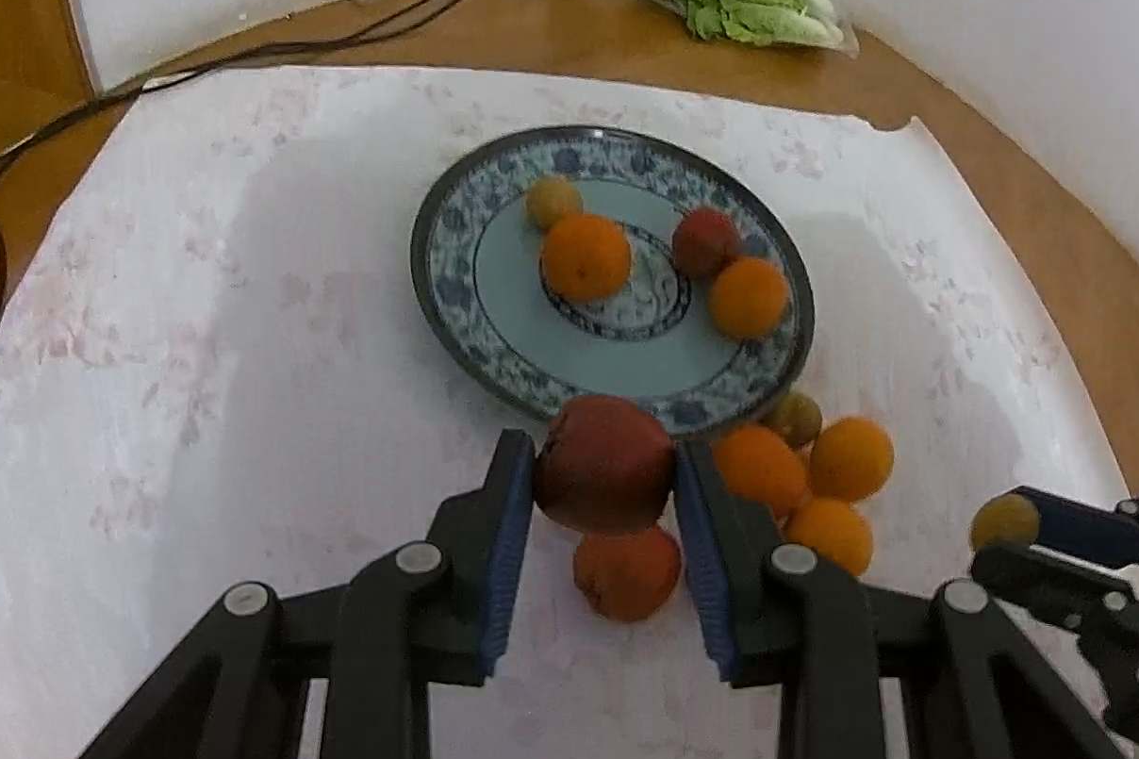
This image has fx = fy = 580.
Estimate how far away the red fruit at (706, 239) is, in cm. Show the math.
Physical size ≈ 3.2 cm
Endpoints: (675, 265), (731, 219)
Apparent size = √((731 - 675)² + (265 - 219)²) = 72 px
Distance = focal length · physical size / apparent size = 580 · 3.2 / 72 = 25.8 cm
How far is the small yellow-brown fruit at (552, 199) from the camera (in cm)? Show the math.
Physical size ≈ 2.5 cm
Endpoints: (526, 214), (576, 187)
Apparent size = √((576 - 526)² + (214 - 187)²) = 57 px
Distance = focal length · physical size / apparent size = 580 · 2.5 / 57 = 25.4 cm
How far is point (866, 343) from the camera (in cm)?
27.0
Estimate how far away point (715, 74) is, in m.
0.423
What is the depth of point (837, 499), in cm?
19.8
